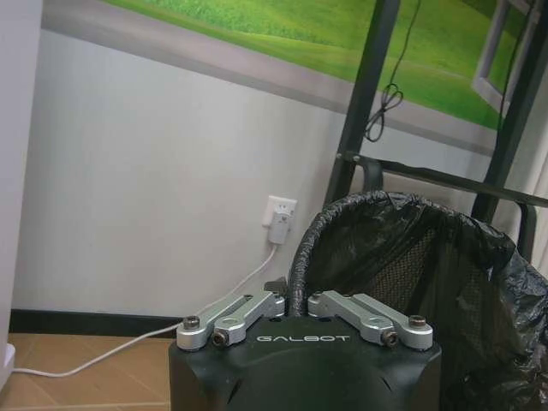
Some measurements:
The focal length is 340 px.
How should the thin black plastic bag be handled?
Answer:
Grip it gently to avoid tearing it.
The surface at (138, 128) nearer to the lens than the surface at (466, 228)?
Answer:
No.
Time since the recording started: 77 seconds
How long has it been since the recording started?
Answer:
77 seconds
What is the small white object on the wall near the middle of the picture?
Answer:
It is a wall outlet with a white plug or adapter in it.
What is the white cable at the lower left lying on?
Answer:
The white cable is lying partly on the tan tiled floor.
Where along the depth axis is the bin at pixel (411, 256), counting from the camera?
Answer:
11in.
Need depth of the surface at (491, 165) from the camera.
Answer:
39in.
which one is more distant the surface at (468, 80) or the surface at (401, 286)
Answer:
The surface at (468, 80).
